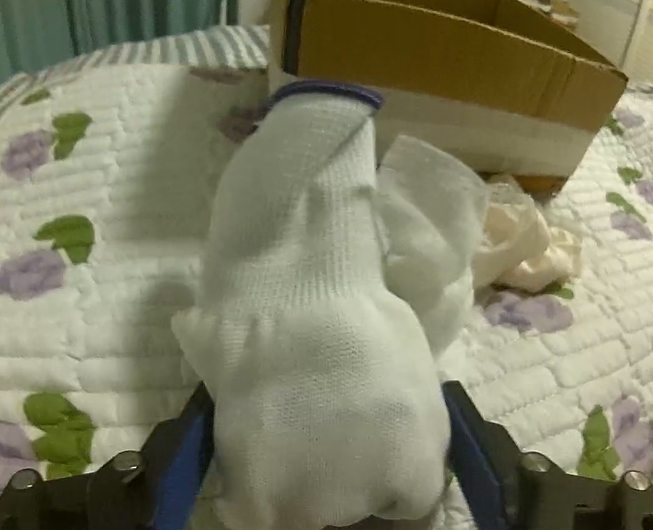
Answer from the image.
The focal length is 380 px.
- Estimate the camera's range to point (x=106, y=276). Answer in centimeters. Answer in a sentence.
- The depth of point (x=106, y=276) is 14.5 cm.
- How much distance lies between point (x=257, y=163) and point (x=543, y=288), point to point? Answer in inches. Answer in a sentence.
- Measured in 3D, the distance from point (x=257, y=163) to point (x=543, y=288) is 6.0 in.
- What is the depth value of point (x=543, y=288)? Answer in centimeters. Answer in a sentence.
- From the viewpoint of this photo, point (x=543, y=288) is 16.9 cm away.
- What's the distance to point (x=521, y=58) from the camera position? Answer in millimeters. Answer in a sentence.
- Point (x=521, y=58) appears at a camera distance of 145 mm.
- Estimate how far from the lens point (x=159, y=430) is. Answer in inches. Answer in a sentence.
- From the lens, point (x=159, y=430) is about 3.1 in away.
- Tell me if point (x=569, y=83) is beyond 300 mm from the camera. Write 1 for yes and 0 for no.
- 0
